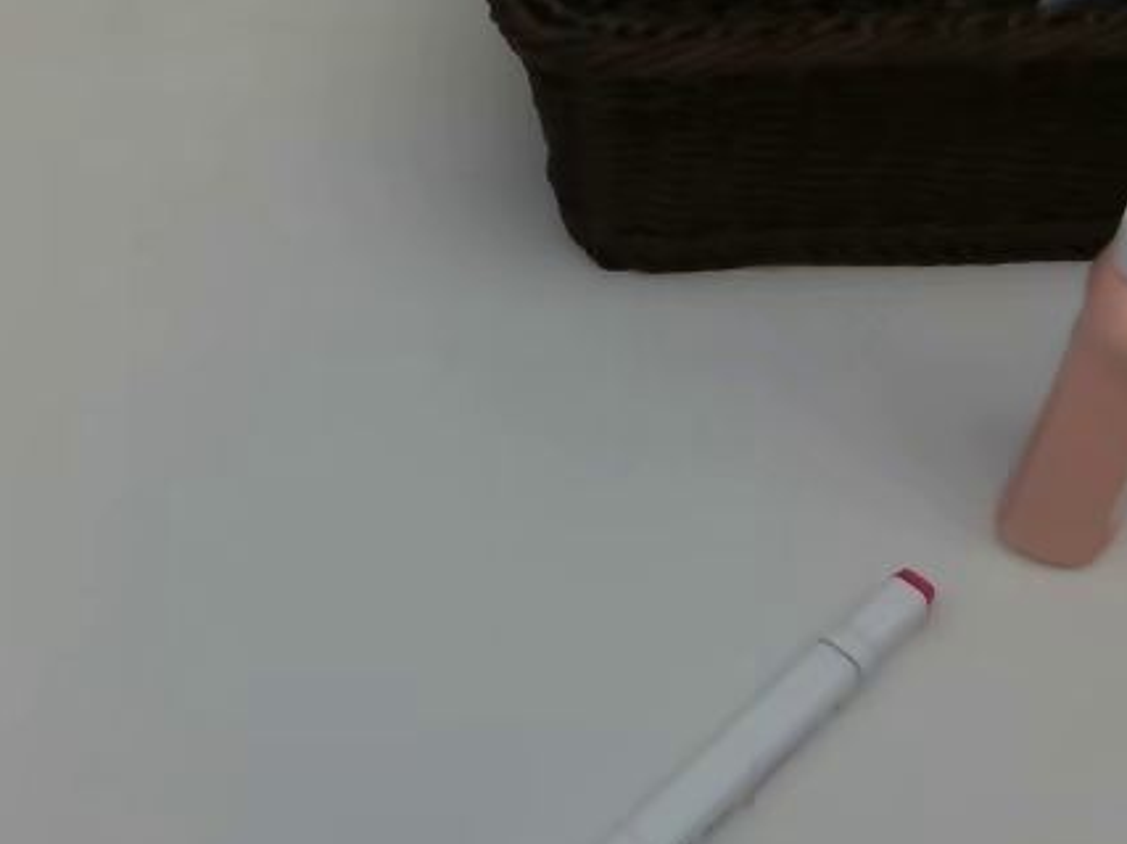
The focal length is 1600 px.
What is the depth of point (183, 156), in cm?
56.1
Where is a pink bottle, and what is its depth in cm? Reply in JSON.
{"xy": [1117, 383], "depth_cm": 37.4}
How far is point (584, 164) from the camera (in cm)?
47.0
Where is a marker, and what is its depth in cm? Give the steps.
Position in the image: (729, 771)
Edge pixels: (705, 746), (749, 792)
Apparent span = sqrt((749 - 705)^2 + (792 - 746)^2) = 64 px
Physical span: about 1.5 cm
Distance from the camera = focal length * physical span / apparent span = 1600 * 1.5 / 64 = 37.5 cm
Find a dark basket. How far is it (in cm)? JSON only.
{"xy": [837, 133], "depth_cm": 44.9}
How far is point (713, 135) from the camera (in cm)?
45.2
